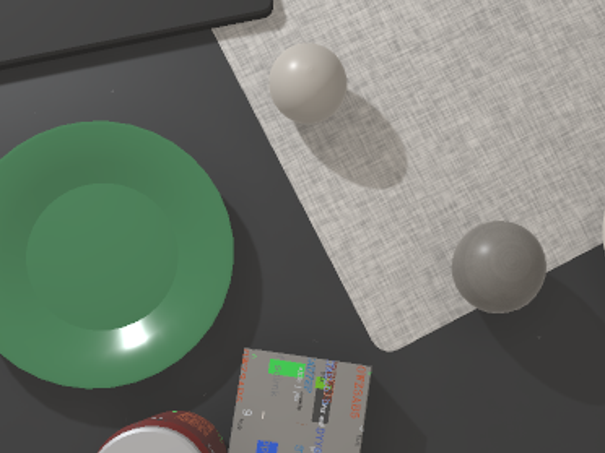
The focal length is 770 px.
Input: Is the ball at 498,267 nearer the camera than pixel 436,104, or is it the reverse?
Output: The ball at 498,267
Input: Is it pixel 153,440 or pixel 220,250 that's farther from the camera?
Output: Pixel 220,250
Input: Is the separation between pixel 18,194 and the camera under 30 cm? Reply YES or NO.
Output: NO
Input: How far off is pixel 88,314 from whoever took this picture?
Output: 55.8 cm
